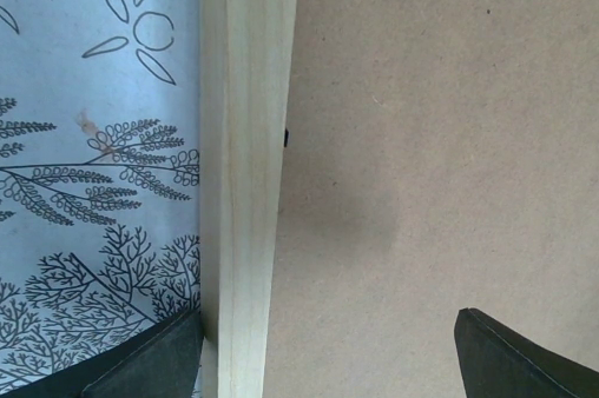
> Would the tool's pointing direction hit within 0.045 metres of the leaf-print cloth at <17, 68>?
No.
